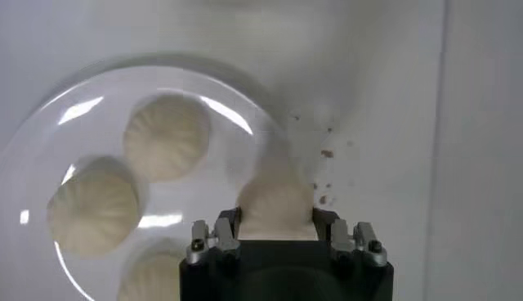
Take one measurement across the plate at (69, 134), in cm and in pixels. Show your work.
True span ≈ 22.5 cm
Opposite edges: (44, 105), (174, 251)
Span in pixels = sqrt((174 - 44)^2 + (251 - 105)^2) = 195 px
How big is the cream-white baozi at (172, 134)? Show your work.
True span ≈ 10.7 cm
Opposite edges: (129, 163), (205, 114)
Span in pixels = sqrt((205 - 129)^2 + (163 - 114)^2) = 90 px
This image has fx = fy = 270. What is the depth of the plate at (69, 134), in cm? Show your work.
Depth = focal length * true span / span in pixels = 270 * 22.5 / 195 = 31.2 cm
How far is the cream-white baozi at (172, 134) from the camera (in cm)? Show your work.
Depth = focal length * true span / span in pixels = 270 * 10.7 / 90 = 32.1 cm
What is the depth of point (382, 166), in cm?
38.8
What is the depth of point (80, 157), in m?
0.298
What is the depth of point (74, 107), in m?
0.281
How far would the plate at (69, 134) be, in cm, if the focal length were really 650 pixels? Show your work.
Depth = focal length * true span / span in pixels = 650 * 22.5 / 195 = 75.0 cm
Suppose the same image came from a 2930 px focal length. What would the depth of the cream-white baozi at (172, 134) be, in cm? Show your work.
Depth = focal length * true span / span in pixels = 2930 * 10.7 / 90 = 348.3 cm
